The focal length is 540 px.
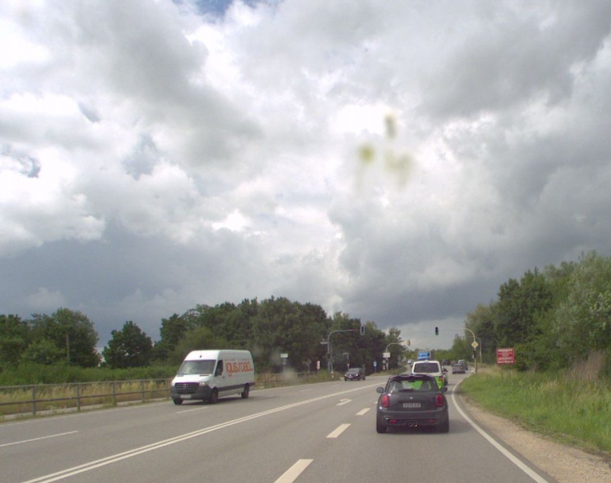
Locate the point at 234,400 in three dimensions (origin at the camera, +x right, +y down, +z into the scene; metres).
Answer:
(-3.67, 8.13, 27.74)

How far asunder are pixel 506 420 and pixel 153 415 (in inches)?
491

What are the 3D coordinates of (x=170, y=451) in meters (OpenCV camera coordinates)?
(-2.63, 4.03, 10.35)

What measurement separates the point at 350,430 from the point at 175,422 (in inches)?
247

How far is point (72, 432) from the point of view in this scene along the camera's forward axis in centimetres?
1477

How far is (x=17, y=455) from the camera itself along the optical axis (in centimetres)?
1065

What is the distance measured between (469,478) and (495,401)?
53.6ft

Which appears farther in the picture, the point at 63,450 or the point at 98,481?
the point at 63,450

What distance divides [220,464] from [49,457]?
375 centimetres

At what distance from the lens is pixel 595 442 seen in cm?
995

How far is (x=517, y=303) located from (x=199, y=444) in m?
48.0

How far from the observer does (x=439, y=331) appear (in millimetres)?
59391

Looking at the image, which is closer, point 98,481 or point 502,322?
point 98,481

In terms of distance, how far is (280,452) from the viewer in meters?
9.70

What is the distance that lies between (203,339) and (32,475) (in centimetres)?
5086

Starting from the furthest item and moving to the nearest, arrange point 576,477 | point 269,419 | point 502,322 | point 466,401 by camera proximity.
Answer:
point 502,322, point 466,401, point 269,419, point 576,477

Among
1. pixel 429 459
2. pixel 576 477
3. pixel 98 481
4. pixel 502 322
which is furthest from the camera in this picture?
pixel 502 322

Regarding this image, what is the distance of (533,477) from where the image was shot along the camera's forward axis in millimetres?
6606

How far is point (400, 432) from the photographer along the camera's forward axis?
12088 millimetres

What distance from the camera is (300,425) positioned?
571 inches

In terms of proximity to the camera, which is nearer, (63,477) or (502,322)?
(63,477)

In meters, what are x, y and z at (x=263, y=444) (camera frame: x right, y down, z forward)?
(-0.88, 4.14, 10.92)

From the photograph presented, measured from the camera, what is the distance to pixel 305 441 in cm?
1102
